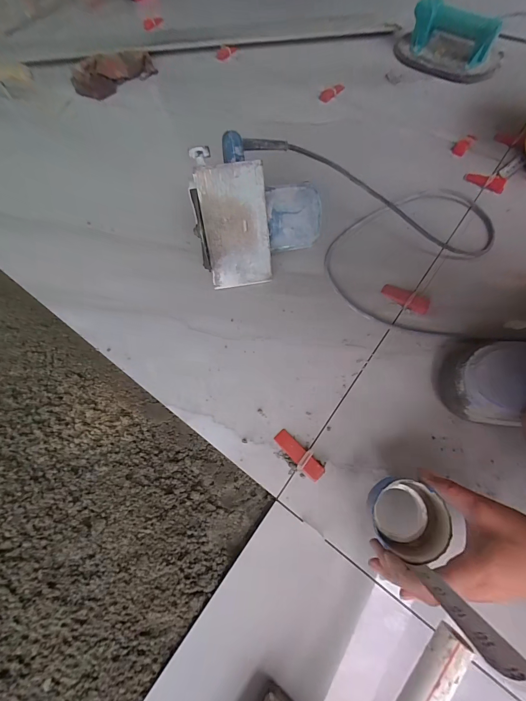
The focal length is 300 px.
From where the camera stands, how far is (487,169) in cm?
58.9

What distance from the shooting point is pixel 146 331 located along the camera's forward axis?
19.11 inches

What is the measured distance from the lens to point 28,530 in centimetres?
38.0

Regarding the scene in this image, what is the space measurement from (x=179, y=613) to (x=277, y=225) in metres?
0.52

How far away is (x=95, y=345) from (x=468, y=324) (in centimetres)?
57.2

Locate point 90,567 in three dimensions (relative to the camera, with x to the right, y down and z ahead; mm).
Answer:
(-206, 260, 363)

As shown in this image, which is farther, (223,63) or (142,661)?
(223,63)

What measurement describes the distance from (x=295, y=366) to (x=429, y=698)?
332 mm

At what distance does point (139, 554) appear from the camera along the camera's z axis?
1.197 ft

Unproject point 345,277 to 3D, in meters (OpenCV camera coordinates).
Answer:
(0.138, -0.121, 0.506)

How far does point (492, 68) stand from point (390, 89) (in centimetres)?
25.7

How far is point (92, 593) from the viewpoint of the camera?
0.35 m

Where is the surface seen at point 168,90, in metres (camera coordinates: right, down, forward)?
(-0.231, -0.634, 0.740)

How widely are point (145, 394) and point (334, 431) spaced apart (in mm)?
276

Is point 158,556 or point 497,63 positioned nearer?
point 158,556

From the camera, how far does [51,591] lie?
13.93 inches

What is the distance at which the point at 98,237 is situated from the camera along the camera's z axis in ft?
1.77

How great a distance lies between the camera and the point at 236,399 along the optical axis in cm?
43.3

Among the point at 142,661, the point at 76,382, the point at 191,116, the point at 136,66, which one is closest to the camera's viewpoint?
the point at 142,661

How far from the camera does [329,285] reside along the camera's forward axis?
49.1cm

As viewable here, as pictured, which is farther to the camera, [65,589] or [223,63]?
[223,63]

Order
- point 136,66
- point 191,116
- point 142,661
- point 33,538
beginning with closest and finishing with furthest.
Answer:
1. point 142,661
2. point 33,538
3. point 136,66
4. point 191,116

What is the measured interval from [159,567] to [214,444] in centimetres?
15.1
